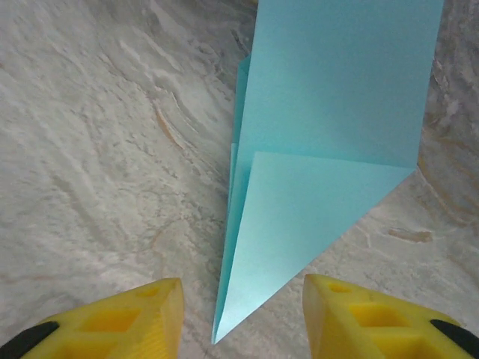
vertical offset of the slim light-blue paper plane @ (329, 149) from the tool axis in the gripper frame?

up 2.6 centimeters

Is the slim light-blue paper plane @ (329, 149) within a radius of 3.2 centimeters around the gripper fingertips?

nope

